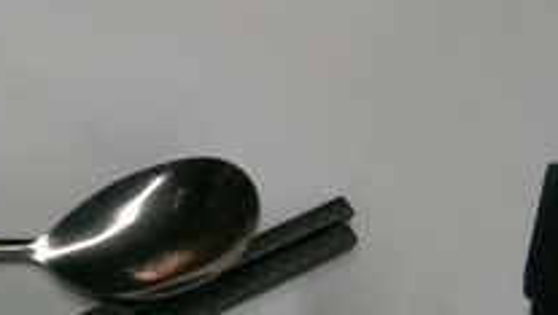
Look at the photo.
How far back from the lens is the shiny metal spoon seen at (157, 224)? Use inches. -> 5.3 in.
Estimate the camera's range to point (4, 205). Use inches. -> 5.5 in.
Need depth of point (392, 125) from the camera. Use inches. -> 7.7 in.
Would point (397, 168) be more than 3 in from the camera in this shot? Yes or no? -> Yes.
I'd like the distance from the camera to point (192, 65). Use inches. -> 7.4 in.
How far apart, point to point, are point (192, 65) and the shiny metal spoon seen at (157, 224)? Use inches. -> 2.7 in.
